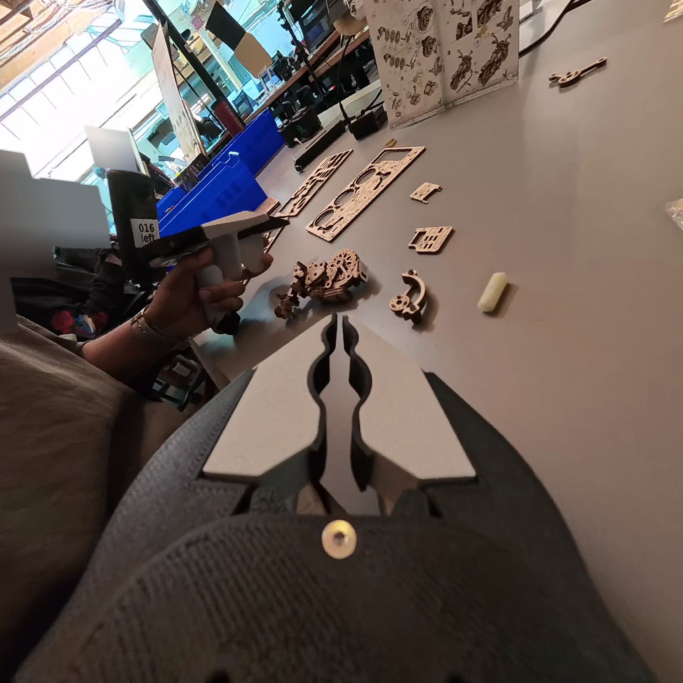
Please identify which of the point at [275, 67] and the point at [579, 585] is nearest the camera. That's the point at [579, 585].
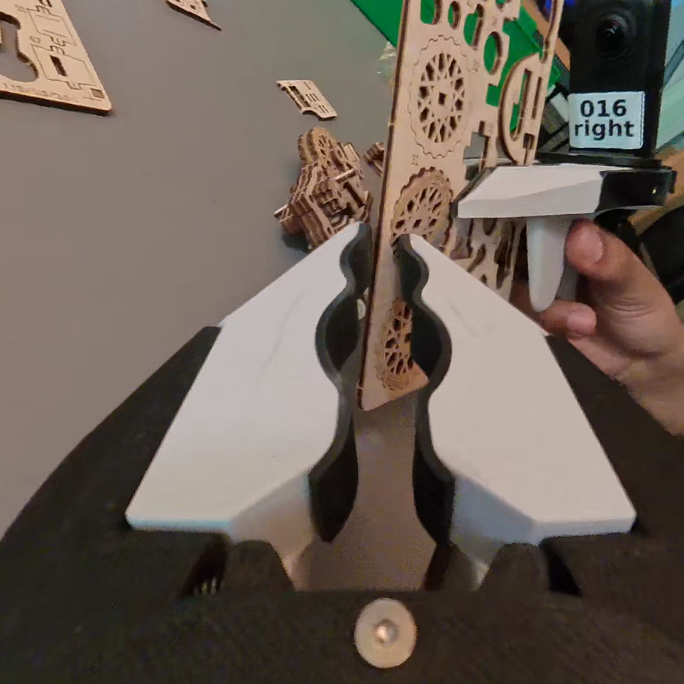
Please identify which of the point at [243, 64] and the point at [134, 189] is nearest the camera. That's the point at [134, 189].
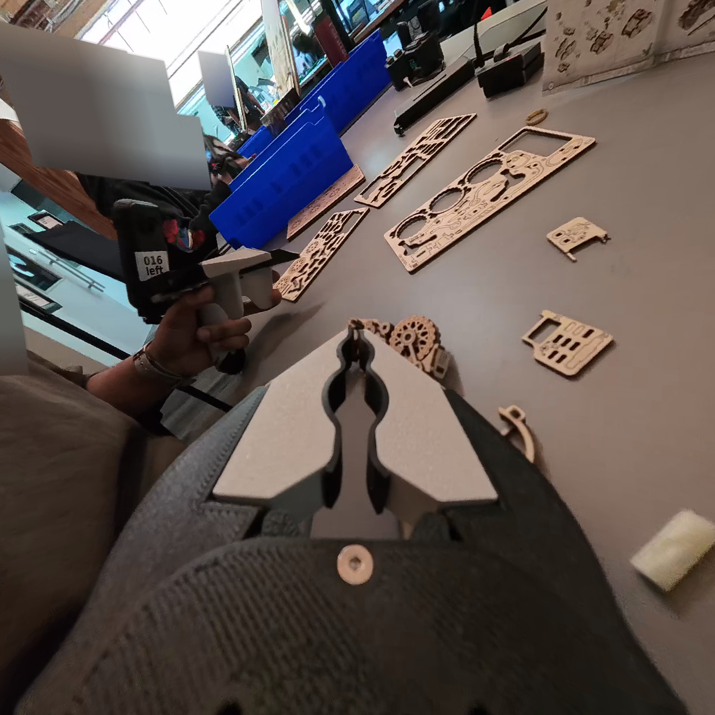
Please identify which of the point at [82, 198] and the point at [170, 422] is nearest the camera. That's the point at [82, 198].
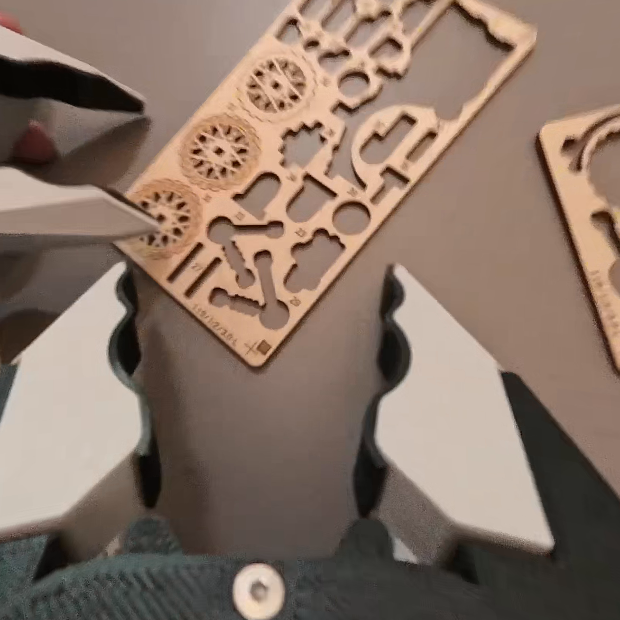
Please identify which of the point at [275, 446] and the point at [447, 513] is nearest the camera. That's the point at [447, 513].
